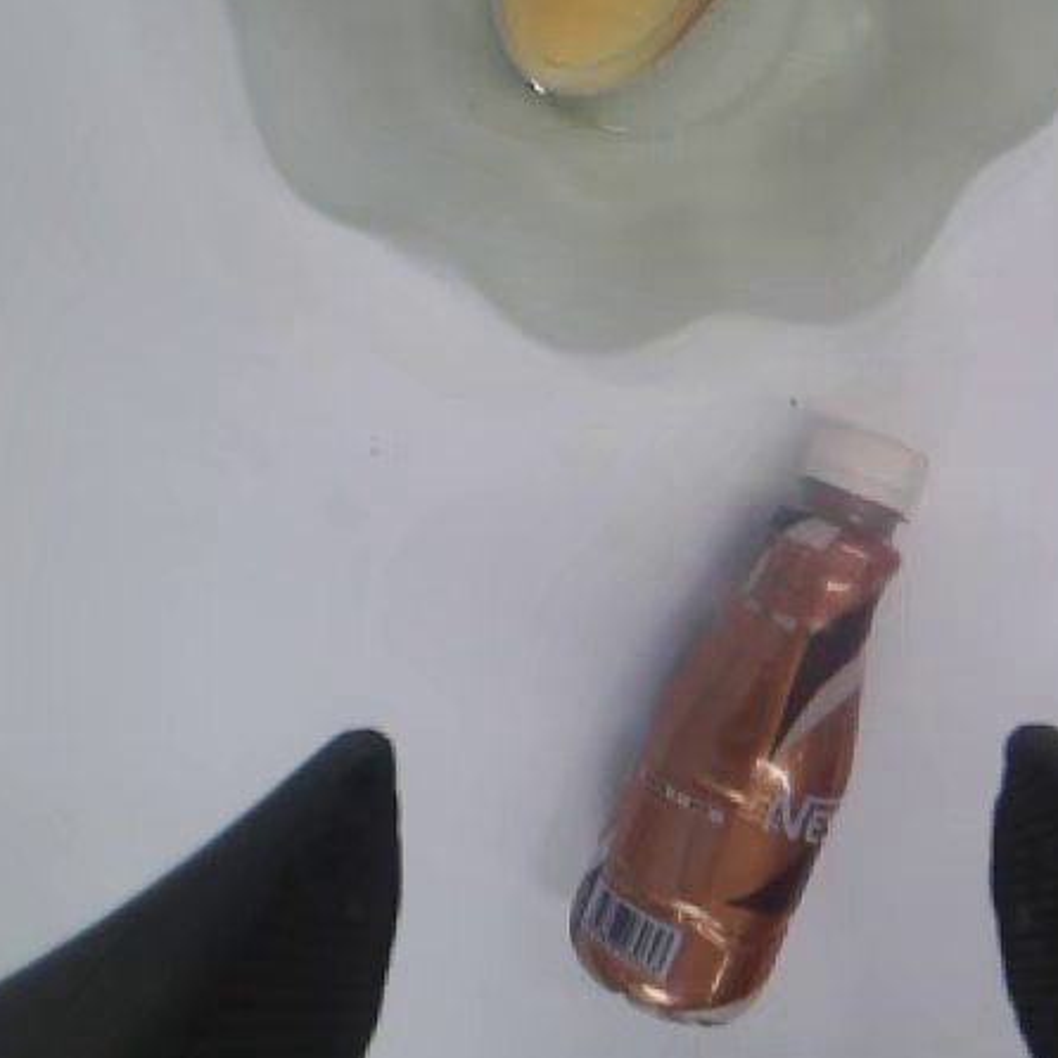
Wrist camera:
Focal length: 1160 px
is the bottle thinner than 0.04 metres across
No.
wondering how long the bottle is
0.160 metres.
